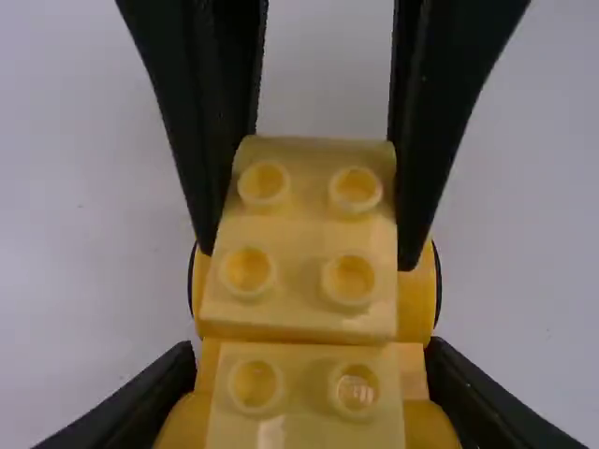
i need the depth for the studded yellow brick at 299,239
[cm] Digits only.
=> 6.6
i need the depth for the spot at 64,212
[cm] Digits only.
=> 13.1
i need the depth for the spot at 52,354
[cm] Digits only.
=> 10.5
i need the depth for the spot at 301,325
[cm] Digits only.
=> 6.1
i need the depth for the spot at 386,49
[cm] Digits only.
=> 18.2
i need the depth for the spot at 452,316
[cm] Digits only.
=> 10.9
